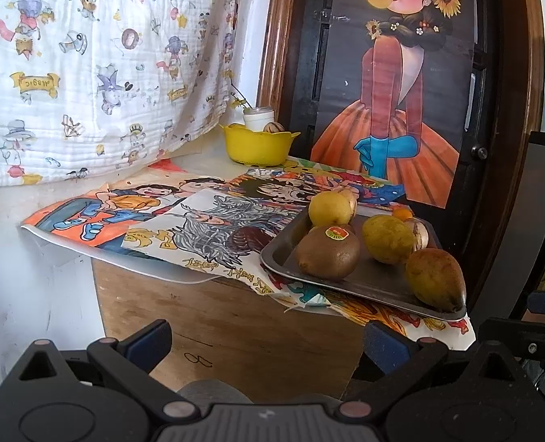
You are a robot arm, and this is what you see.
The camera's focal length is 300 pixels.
> The yellow bowl at (259, 145) from the brown-green mango at (435, 278), distance in cm? A rough figure will do.
59
> Is the camera closer to the wooden table at (224, 333) than to the sticker at (337, 233)? Reply YES or NO.
NO
> Depth of the grey metal tray at (370, 276) minus depth of the brown-green mango at (435, 278) in cm? A rough figure will do.
6
> How far is the sticker at (337, 233) to the printed cloth at (83, 70) in cm? A rough figure will do.
37
